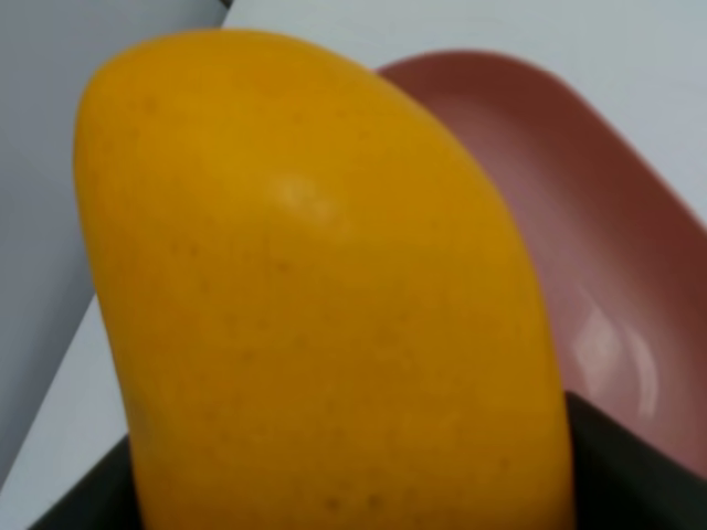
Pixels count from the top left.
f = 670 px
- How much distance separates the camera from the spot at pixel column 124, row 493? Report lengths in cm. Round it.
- 8 cm.
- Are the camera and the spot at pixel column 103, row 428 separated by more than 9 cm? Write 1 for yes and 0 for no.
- 1
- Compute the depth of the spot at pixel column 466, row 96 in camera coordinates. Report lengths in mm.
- 191 mm.
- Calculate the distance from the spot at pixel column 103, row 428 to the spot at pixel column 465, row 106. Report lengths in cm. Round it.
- 15 cm.
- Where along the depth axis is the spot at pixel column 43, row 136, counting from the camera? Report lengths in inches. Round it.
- 10 in.
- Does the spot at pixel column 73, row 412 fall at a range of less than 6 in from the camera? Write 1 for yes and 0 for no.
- 0
